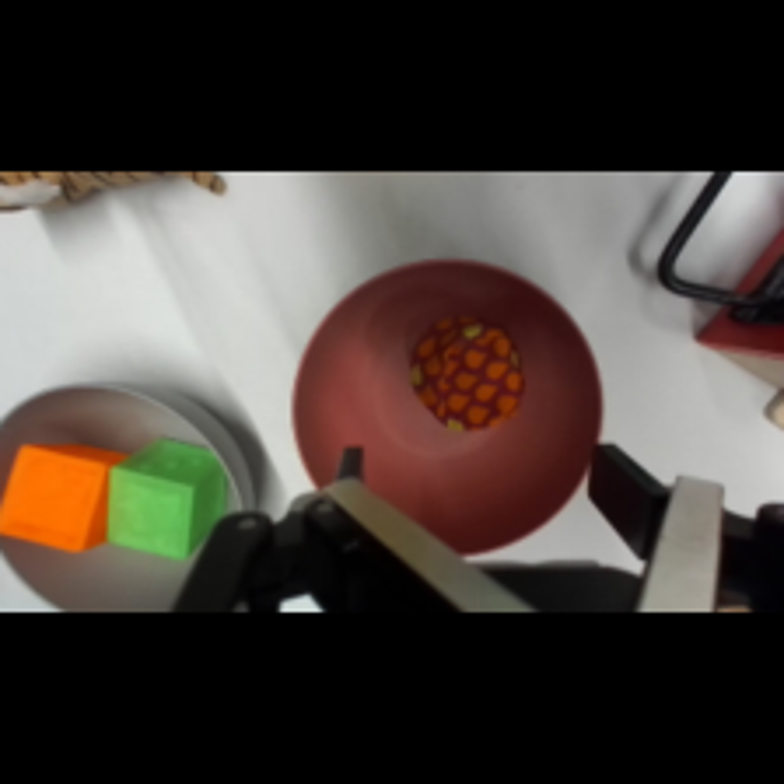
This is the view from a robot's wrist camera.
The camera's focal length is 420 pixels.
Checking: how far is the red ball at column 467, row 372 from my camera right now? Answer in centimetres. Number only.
25.7
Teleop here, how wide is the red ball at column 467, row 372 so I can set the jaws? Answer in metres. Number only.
0.067
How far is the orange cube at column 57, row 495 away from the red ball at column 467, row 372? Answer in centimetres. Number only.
26.6
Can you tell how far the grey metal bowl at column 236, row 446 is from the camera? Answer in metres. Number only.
0.293
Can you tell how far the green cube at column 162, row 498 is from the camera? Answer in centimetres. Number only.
27.4
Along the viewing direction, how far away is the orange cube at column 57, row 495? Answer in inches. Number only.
10.4
